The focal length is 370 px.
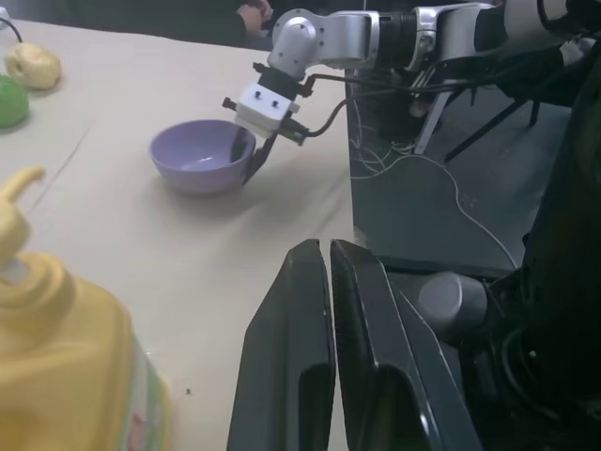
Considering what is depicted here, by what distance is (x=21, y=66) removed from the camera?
0.523 m

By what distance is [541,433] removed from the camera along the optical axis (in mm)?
366

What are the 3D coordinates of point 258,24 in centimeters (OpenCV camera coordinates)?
(-11.7, -56.4, 103.0)

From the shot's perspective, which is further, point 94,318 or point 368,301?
point 94,318

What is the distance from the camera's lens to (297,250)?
0.087 metres

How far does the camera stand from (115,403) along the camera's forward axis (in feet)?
0.503

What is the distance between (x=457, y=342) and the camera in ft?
1.571

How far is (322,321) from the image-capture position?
0.065 metres

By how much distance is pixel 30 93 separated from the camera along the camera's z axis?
54.9 cm

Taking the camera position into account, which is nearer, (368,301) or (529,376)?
(368,301)

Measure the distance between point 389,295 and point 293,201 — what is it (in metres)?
0.391

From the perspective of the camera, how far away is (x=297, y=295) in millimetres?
70

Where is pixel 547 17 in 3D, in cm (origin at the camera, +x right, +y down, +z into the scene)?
(20.7, -17.6, 30.7)

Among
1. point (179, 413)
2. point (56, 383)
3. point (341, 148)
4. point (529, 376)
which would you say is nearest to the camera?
point (56, 383)

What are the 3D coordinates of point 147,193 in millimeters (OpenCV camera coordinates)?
(-182, -40, 441)

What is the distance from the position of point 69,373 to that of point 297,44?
0.347m

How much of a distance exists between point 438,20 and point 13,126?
54.9 centimetres

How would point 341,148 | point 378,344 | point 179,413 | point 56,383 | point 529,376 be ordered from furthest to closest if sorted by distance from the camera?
point 341,148
point 529,376
point 179,413
point 56,383
point 378,344

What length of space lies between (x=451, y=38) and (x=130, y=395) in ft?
1.347

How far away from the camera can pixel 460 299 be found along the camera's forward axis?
480 millimetres

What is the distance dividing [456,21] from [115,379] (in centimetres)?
41.7

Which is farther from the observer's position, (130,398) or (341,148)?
(341,148)
